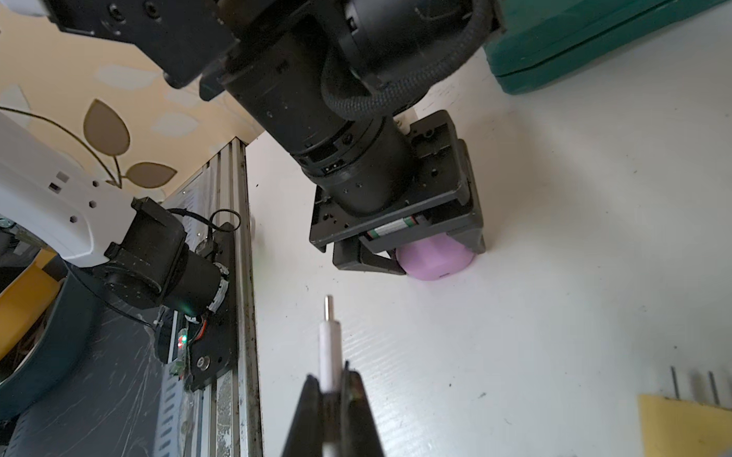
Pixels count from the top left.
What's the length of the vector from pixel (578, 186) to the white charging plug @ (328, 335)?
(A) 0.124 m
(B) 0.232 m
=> B
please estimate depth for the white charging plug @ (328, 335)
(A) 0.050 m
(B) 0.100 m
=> B
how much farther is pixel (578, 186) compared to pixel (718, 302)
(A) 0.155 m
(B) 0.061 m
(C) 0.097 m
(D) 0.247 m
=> B
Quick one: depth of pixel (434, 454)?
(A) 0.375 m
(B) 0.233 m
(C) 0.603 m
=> B
